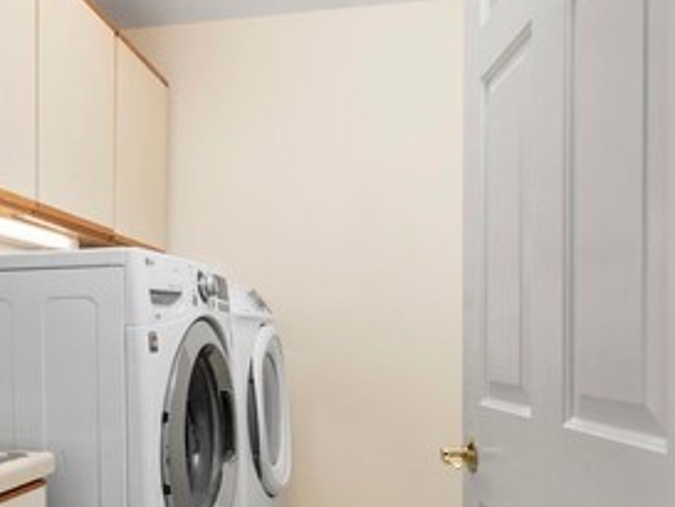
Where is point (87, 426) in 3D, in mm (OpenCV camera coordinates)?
(-528, 364, 1331)

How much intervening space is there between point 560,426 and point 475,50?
0.72 meters

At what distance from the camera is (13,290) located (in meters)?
1.39

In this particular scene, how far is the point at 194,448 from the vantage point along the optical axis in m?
1.69

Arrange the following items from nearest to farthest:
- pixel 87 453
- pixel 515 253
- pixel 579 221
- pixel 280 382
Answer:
1. pixel 579 221
2. pixel 515 253
3. pixel 87 453
4. pixel 280 382

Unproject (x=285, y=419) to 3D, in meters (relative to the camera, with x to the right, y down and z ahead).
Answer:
(-0.20, 0.62, 2.44)

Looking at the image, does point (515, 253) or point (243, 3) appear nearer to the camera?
point (515, 253)

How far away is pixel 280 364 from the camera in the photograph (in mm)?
2509

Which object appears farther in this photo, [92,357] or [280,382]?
[280,382]

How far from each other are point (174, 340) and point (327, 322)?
1391 mm

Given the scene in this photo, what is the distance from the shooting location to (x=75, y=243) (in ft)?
7.86

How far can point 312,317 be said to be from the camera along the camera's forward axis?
112 inches

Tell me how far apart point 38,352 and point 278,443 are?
120 centimetres

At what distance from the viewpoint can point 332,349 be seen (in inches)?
111

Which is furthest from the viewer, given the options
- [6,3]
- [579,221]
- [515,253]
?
[6,3]

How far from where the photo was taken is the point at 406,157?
2930mm

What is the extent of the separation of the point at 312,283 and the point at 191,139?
0.81m

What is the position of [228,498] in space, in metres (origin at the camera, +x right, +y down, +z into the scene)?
(-0.31, 0.69, 1.80)

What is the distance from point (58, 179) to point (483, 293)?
1312 mm

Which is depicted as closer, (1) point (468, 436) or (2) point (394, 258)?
(1) point (468, 436)

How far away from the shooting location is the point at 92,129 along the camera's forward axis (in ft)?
7.20

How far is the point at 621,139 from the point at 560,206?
14cm

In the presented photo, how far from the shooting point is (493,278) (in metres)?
1.17
